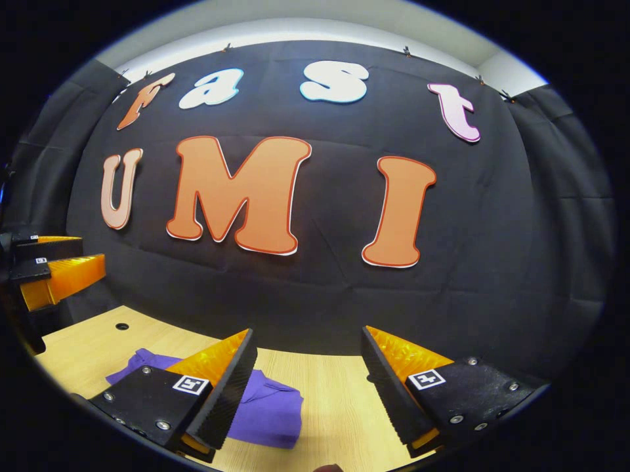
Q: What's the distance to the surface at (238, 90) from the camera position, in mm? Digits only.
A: 446
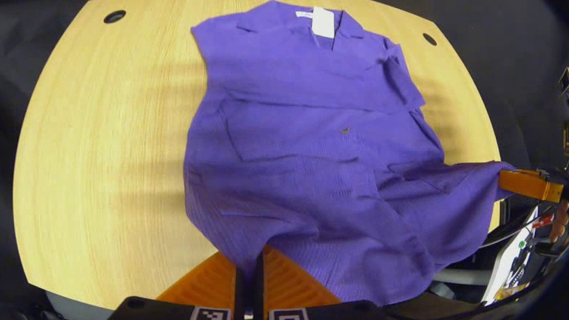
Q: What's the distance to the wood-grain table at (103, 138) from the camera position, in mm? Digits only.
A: 267
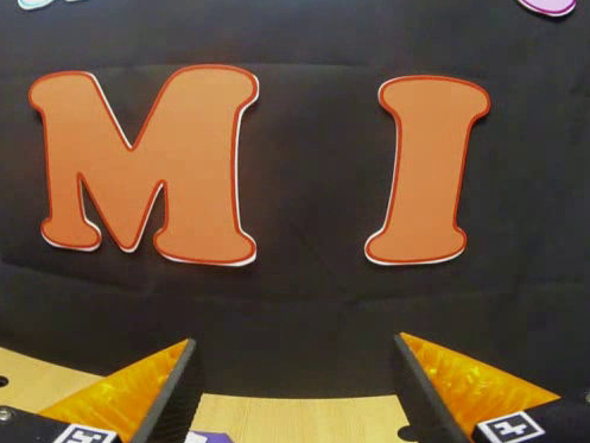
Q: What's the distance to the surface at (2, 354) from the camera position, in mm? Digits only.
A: 685
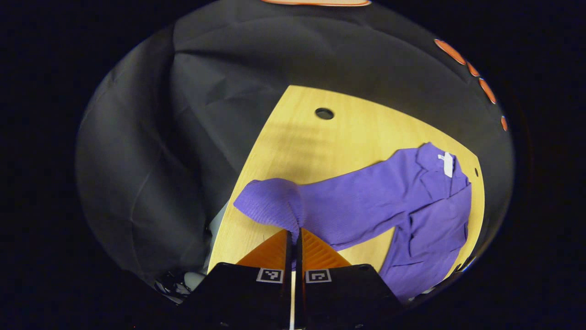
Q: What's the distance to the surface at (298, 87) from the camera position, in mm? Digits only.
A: 424
